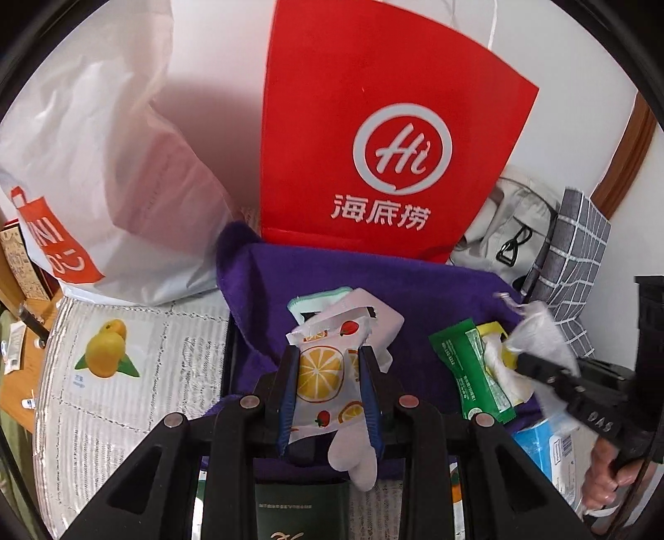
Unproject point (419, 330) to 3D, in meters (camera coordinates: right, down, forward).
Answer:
(0.100, 0.046, 0.263)

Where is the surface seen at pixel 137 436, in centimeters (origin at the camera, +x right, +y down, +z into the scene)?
(-16.5, 12.8, 14.6)

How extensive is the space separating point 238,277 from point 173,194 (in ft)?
0.32

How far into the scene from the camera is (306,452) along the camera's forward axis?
0.497ft

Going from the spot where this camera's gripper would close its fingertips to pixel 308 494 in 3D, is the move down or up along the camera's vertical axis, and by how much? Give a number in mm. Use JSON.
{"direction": "down", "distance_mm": 84}

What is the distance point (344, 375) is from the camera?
111mm

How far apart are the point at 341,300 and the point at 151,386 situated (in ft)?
0.62

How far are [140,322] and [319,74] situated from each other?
10.52 inches

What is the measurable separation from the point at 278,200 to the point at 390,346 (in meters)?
0.18

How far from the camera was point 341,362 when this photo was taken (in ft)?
0.37

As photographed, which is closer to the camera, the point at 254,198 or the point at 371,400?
the point at 371,400

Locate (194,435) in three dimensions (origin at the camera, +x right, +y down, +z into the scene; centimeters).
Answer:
(-4.2, 4.7, 6.3)

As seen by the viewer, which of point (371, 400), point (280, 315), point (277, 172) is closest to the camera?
point (371, 400)

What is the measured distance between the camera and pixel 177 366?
0.638 ft

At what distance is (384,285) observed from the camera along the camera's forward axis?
278 mm

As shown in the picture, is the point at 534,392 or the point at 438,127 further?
the point at 534,392

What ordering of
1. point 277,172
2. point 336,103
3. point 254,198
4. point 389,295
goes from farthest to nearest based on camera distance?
point 254,198, point 389,295, point 277,172, point 336,103

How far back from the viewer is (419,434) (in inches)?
2.42

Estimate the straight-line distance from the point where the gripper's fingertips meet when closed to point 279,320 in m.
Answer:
0.12

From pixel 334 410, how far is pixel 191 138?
0.32m

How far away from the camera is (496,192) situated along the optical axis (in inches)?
9.69

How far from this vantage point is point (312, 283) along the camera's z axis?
26.0cm

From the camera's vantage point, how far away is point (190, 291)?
21.8 cm

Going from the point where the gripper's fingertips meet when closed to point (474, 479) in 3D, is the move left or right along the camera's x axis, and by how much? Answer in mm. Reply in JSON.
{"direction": "right", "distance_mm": 41}

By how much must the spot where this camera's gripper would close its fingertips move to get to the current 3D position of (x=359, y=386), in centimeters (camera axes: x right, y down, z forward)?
(1.5, 0.9, -2.2)

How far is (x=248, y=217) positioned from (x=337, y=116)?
0.498 feet

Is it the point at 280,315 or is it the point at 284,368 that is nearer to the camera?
the point at 284,368
